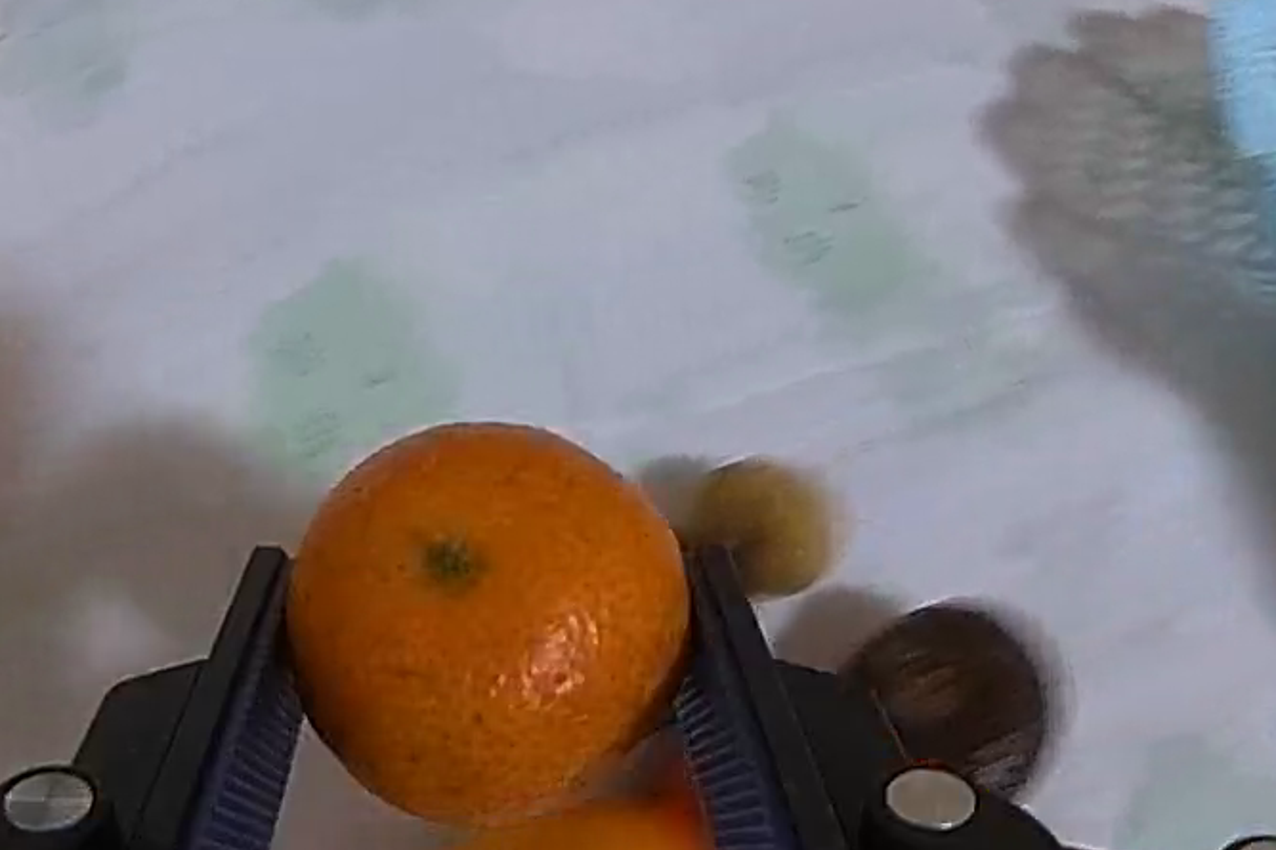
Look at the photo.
With a depth crop keeping only points farther than some threshold, which of the dark brown round fruit at (950,692) or the large round orange mandarin at (488,621) could be kept while the other is removed?
The dark brown round fruit
Scanning the photo from left to right, which object comes up first: the dark brown round fruit at (950,692) or the large round orange mandarin at (488,621)?
The large round orange mandarin
Moving straight at a fixed speed, which of the large round orange mandarin at (488,621) or the dark brown round fruit at (950,692) would take the camera fewer seconds to touch?
The large round orange mandarin
Which is nearer to bumping into the bottom border of the picture: the tan round fruit at (765,518) or the dark brown round fruit at (950,692)?
The dark brown round fruit
Suppose a haze effect is added that grows stronger toward the top of the picture; which of the dark brown round fruit at (950,692) or the tan round fruit at (765,518) looks hazier?
The tan round fruit
If one person said the large round orange mandarin at (488,621) is left of the dark brown round fruit at (950,692) and another said the dark brown round fruit at (950,692) is left of the large round orange mandarin at (488,621), which claim would be wrong, the second claim or the first claim?
The second claim
